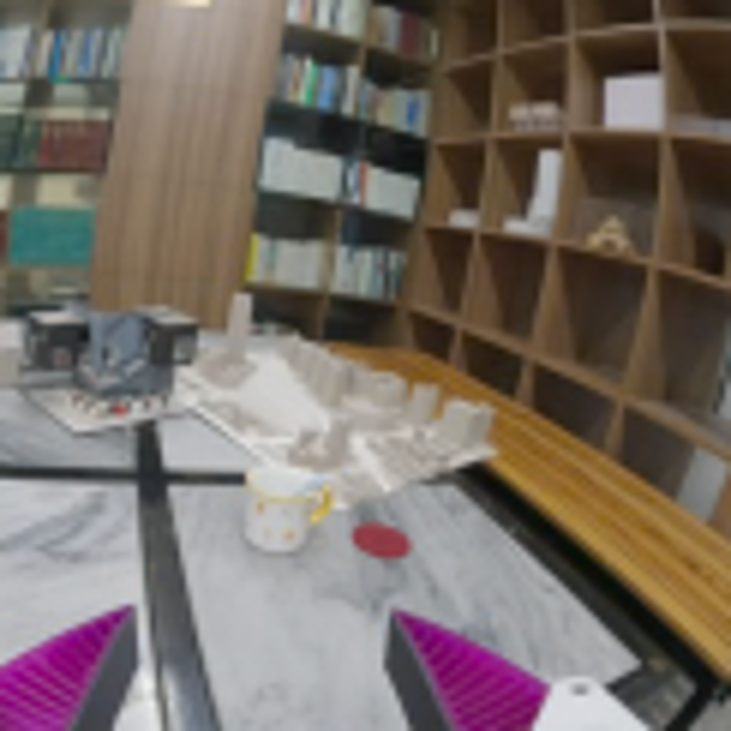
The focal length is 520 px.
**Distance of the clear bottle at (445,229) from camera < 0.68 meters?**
not in the image

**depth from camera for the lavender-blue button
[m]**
not found

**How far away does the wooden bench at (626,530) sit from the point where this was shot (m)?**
1.13

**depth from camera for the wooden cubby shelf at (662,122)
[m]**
1.48

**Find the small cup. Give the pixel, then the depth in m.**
(278,512), 0.64 meters

